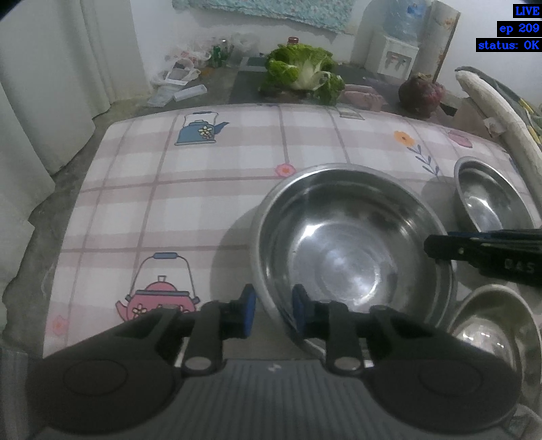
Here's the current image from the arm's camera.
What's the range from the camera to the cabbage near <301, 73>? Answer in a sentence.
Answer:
The camera is separated from the cabbage near <301, 73> by 41.7 cm.
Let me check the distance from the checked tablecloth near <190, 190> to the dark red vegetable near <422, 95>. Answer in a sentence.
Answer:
The vector from the checked tablecloth near <190, 190> to the dark red vegetable near <422, 95> has a length of 51.0 cm.
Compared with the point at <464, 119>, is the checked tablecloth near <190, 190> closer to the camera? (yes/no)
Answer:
Yes
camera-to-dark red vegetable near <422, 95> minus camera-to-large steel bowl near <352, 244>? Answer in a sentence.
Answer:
The range offset of the dark red vegetable near <422, 95> beyond the large steel bowl near <352, 244> is 21.5 cm.
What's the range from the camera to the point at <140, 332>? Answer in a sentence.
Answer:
The point at <140, 332> appears at a camera distance of 7.3 cm.
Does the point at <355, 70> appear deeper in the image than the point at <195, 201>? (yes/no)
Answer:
Yes
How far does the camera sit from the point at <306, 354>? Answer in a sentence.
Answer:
The depth of the point at <306, 354> is 17.5 cm.
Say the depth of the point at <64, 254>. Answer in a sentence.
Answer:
The point at <64, 254> is at a depth of 20.0 cm.
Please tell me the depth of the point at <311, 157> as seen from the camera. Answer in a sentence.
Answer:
Judging by eye, the point at <311, 157> is 28.4 cm from the camera.
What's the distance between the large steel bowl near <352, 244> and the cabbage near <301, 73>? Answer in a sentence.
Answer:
The large steel bowl near <352, 244> and the cabbage near <301, 73> are 37.7 cm apart.
